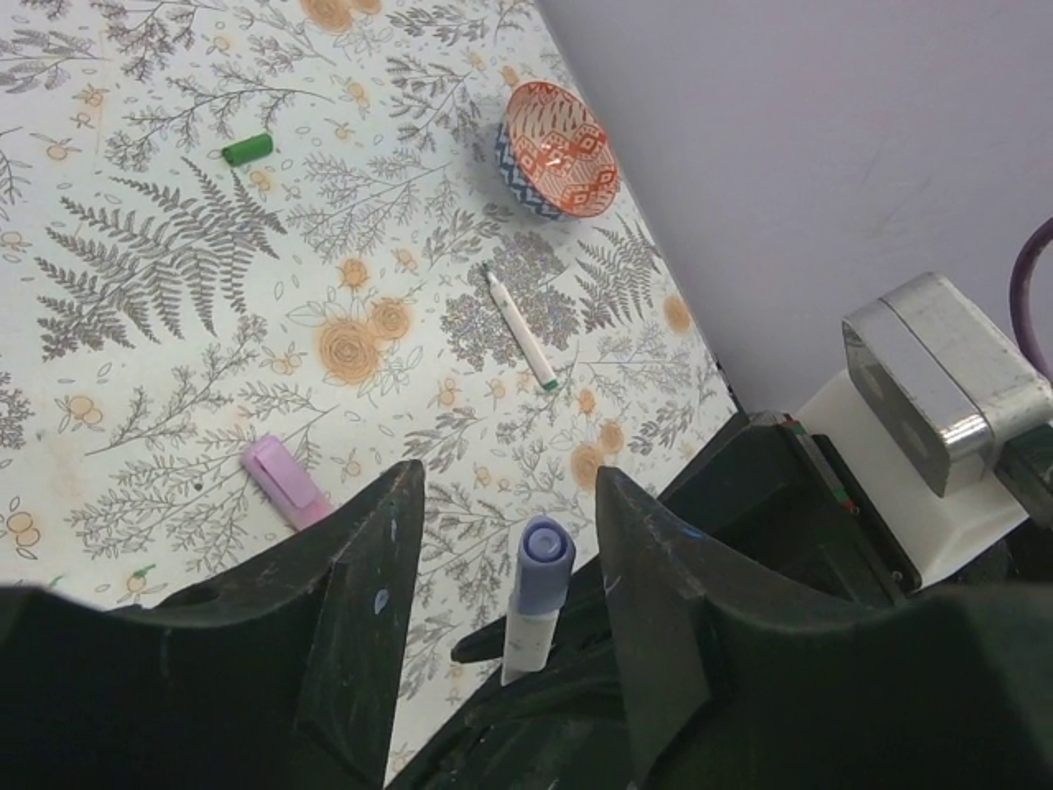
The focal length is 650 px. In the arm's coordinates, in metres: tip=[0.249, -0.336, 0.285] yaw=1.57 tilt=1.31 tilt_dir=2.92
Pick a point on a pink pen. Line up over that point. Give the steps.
Pink pen: at (283, 481)
Where the gripper would land: (200, 567)
Offset right in the picture ≈ 0.031 m
Offset up in the picture ≈ 0.048 m
Picture right, in the arm's axes = (cos(yaw), sin(yaw)) = (cos(1.57), sin(1.57)) = (0.001, 1.000)
Picture up, in the arm's axes = (-sin(yaw), cos(yaw)) = (-1.000, 0.001)
Move = offset right * picture right + offset up * picture up = 0.031 * (0.001, 1.000) + 0.048 * (-1.000, 0.001) = (-0.048, 0.031) m
Target = tip + move = (0.249, -0.336) + (-0.048, 0.031) = (0.201, -0.305) m
Distance to move = sqrt((-0.048)^2 + 0.031^2) = 0.057 m
Already lined up (within 0.02 m)? 0.057 >= 0.02, so no
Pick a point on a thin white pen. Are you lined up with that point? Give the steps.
Thin white pen: at (520, 329)
Where the gripper would land: (200, 567)
Offset right in the picture ≈ 0.201 m
Offset up in the picture ≈ 0.196 m
Picture right, in the arm's axes = (cos(yaw), sin(yaw)) = (cos(1.57), sin(1.57)) = (0.001, 1.000)
Picture up, in the arm's axes = (-sin(yaw), cos(yaw)) = (-1.000, 0.001)
Move = offset right * picture right + offset up * picture up = 0.201 * (0.001, 1.000) + 0.196 * (-1.000, 0.001) = (-0.196, 0.201) m
Target = tip + move = (0.249, -0.336) + (-0.196, 0.201) = (0.053, -0.135) m
Distance to move = sqrt((-0.196)^2 + 0.201^2) = 0.281 m
Lined up (within 0.02 m)? 0.281 >= 0.02, so no
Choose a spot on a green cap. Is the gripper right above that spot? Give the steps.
Green cap: at (249, 148)
Where the gripper would land: (200, 567)
Offset right in the picture ≈ -0.019 m (measured in the arm's xy plane; from this camera angle, the point appears right of the landing spot)
Offset up in the picture ≈ 0.253 m
Picture right, in the arm's axes = (cos(yaw), sin(yaw)) = (cos(1.57), sin(1.57)) = (0.001, 1.000)
Picture up, in the arm's axes = (-sin(yaw), cos(yaw)) = (-1.000, 0.001)
Move = offset right * picture right + offset up * picture up = -0.019 * (0.001, 1.000) + 0.253 * (-1.000, 0.001) = (-0.253, -0.019) m
Target = tip + move = (0.249, -0.336) + (-0.253, -0.019) = (-0.004, -0.355) m
Distance to move = sqrt((-0.253)^2 + (-0.019)^2) = 0.254 m
Lined up (within 0.02 m)? 0.254 >= 0.02, so no
